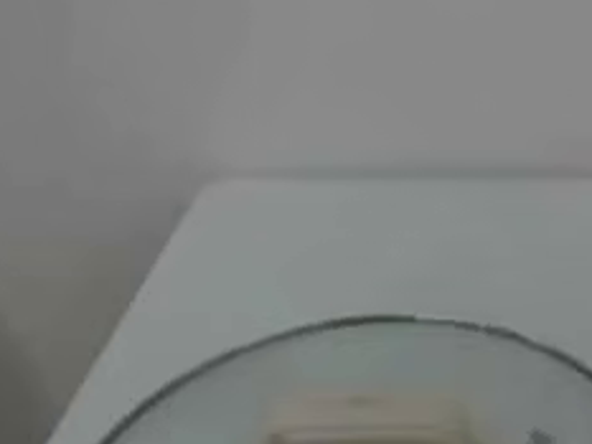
far object the spot at x=57, y=412 vs the spot at x=118, y=148: spot at x=57, y=412
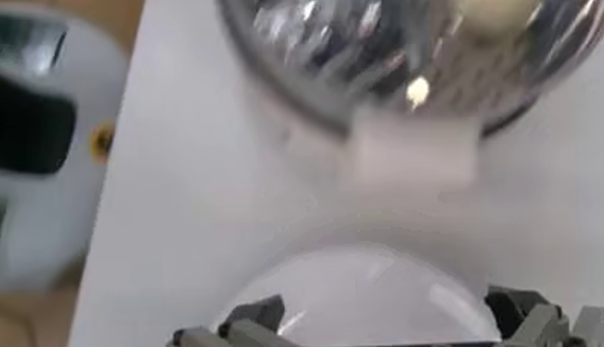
far object the spot at x=521, y=135 vs the spot at x=282, y=38: spot at x=521, y=135
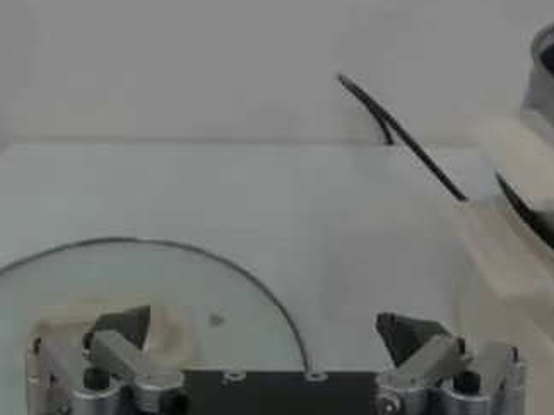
far object the spot at x=173, y=340 vs the spot at x=238, y=28: spot at x=238, y=28
